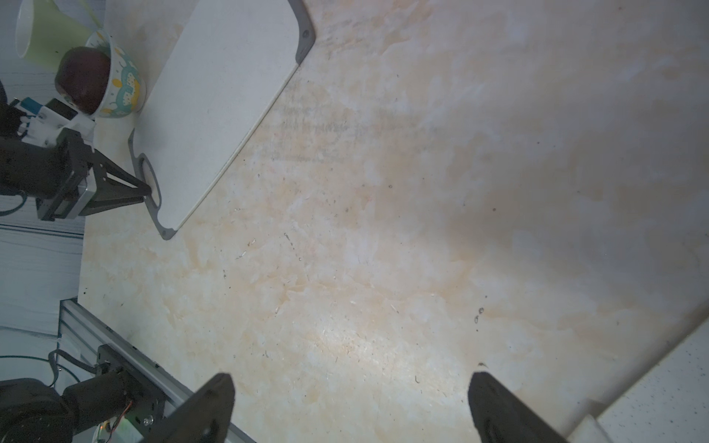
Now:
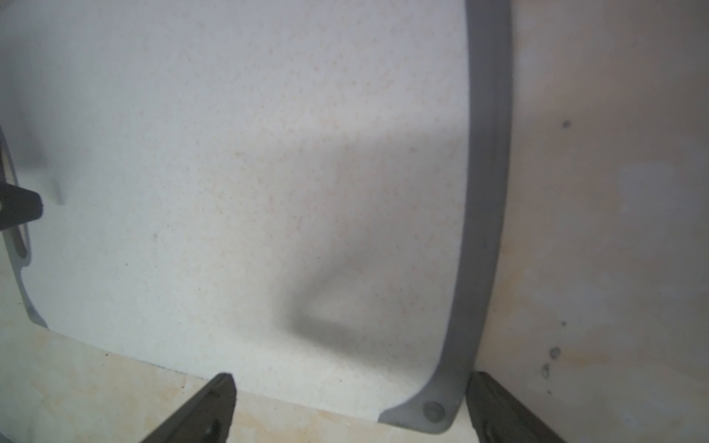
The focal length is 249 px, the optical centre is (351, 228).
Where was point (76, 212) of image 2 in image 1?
[245, 193]
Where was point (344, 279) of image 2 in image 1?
[386, 251]
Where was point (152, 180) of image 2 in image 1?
[297, 186]
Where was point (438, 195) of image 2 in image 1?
[436, 219]
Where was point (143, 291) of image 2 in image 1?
[271, 242]
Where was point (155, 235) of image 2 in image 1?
[290, 213]
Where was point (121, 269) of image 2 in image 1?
[262, 228]
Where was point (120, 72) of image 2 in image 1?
[296, 134]
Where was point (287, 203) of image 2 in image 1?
[365, 210]
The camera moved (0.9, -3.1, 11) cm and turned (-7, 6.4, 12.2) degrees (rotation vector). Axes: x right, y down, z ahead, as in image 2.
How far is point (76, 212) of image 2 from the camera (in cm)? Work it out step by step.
In image 1: (245, 193)
Lens distortion: small
Corrected for the turn = (245, 193) rotated by (7, -6.4, -12.2) degrees = (199, 187)
Disparity in x = 199 - 76 = 123 px
Pixels from centre = 199 - 351 = -152 px
Depth = (focal length · move right - pixels from centre · move ahead) / disparity = (249 · 0.9 - (-152) · 11) / 123 = (224.1 - (-1672)) / 123 = 1896.1 / 123 = 15.4 cm
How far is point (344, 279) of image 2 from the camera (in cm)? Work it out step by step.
In image 1: (386, 251)
Lens distortion: small
Corrected for the turn = (386, 251) rotated by (7, -6.4, -12.2) degrees = (359, 216)
Disparity in y = 216 - 279 = -63 px
Pixels from centre = 216 - 228 = -12 px
Depth = (focal length · move down - pixels from centre · move ahead) / disparity = (249 · (-3.1) - (-12) · 11) / (-63) = (-771.9 - (-132)) / (-63) = -639.9 / (-63) = 10.2 cm
